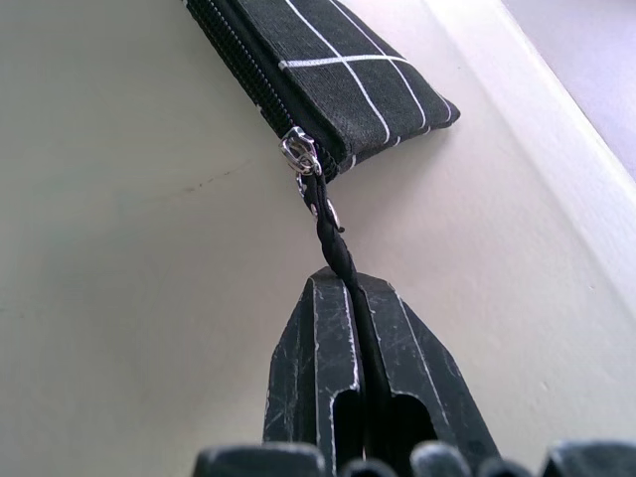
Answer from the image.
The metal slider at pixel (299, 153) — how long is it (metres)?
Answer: 0.013 metres
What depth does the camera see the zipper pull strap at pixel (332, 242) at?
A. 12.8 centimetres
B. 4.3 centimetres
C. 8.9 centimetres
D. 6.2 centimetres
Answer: C.
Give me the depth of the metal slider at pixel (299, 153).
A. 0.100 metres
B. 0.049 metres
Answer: A.
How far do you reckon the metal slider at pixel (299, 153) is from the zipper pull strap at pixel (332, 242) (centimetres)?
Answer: 2.6 centimetres
